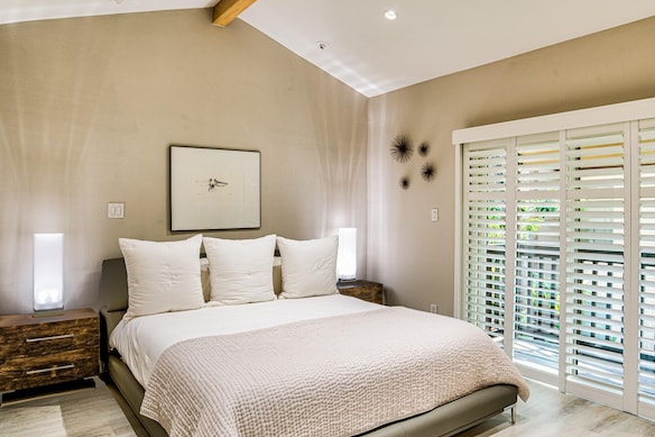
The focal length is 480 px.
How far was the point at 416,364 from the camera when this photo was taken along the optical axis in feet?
8.24

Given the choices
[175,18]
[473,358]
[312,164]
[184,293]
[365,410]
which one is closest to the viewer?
[365,410]

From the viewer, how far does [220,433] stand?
1.88 meters

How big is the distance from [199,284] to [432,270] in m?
2.20

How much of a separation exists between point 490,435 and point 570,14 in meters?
2.77

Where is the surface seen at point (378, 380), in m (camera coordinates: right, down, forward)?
(0.25, 0.79, 2.34)

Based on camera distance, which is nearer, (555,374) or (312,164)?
(555,374)

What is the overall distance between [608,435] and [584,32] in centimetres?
267

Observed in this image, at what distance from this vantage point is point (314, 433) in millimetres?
2105

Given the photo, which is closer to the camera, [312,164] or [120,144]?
[120,144]

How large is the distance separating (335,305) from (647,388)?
6.98 feet

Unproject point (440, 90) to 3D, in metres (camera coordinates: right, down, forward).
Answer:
(1.06, -1.20, 4.49)

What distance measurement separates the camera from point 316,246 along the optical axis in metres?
4.14

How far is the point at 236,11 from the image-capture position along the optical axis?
3929mm

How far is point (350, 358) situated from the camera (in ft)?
7.74

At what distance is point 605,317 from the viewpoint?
129 inches

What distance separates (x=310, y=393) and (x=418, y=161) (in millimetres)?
3087

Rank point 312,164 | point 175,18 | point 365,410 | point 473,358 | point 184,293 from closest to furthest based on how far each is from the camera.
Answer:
point 365,410 → point 473,358 → point 184,293 → point 175,18 → point 312,164

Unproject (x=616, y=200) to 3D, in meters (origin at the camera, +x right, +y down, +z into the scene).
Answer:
(1.93, -0.12, 3.18)

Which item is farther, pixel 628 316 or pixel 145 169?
pixel 145 169

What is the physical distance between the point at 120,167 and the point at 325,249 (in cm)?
180

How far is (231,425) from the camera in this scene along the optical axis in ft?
6.23

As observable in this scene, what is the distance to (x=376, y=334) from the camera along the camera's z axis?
2.73m
